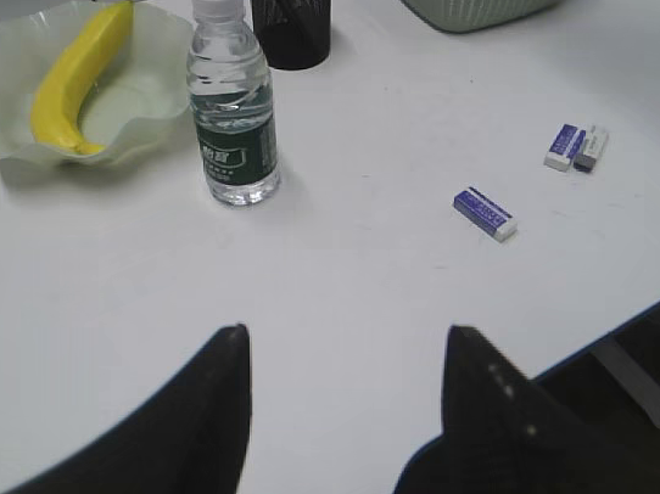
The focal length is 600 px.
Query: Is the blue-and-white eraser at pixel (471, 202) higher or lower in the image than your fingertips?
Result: Higher.
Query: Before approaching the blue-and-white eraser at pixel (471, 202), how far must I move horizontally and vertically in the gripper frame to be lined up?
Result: Right by 0.104 meters / down by 0.088 meters.
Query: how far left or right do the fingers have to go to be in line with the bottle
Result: Left by 0.073 meters.
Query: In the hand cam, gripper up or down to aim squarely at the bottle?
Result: Up.
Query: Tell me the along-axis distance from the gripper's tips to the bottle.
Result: Approx. 0.298 meters.
